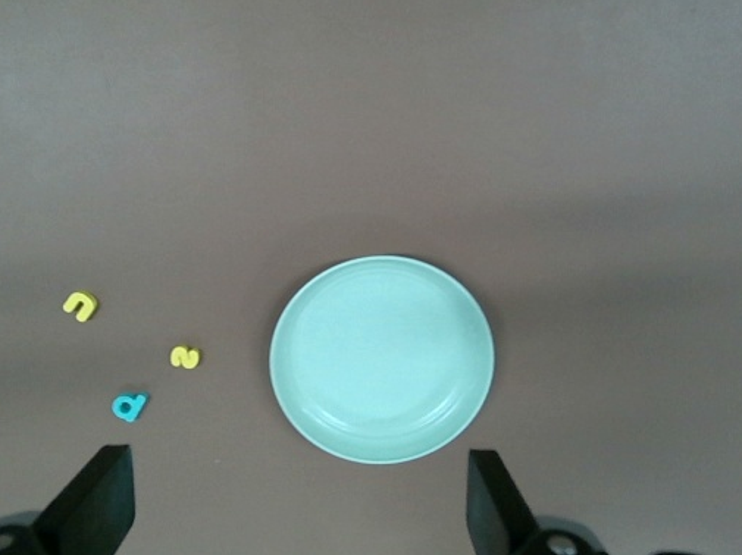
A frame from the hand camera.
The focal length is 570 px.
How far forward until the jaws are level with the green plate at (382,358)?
roughly 35.4 cm
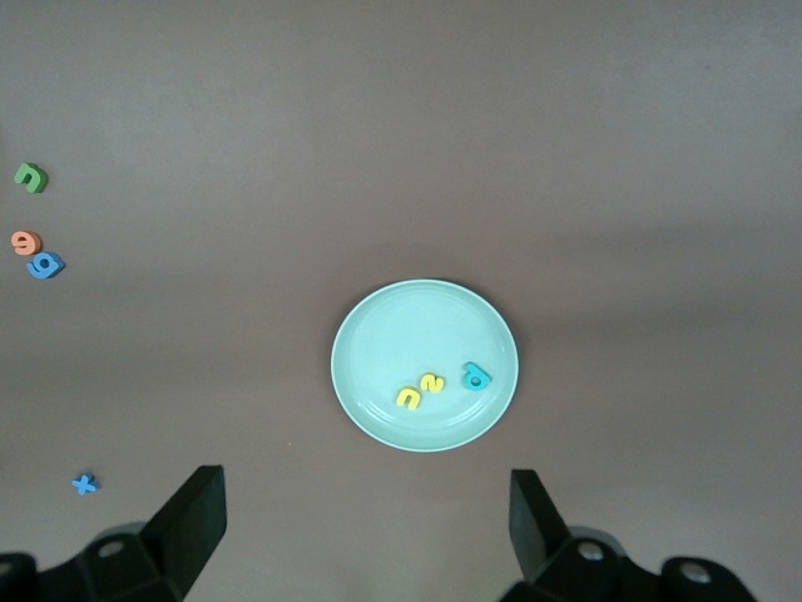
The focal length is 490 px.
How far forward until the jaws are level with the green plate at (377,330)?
roughly 36.2 cm
